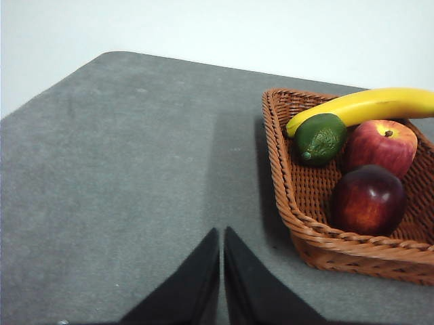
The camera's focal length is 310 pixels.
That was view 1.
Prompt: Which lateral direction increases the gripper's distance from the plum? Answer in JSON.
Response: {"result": "left"}

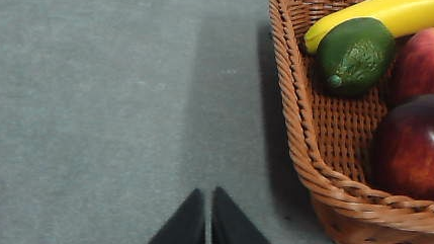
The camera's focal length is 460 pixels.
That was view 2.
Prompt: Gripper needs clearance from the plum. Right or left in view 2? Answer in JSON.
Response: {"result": "left"}

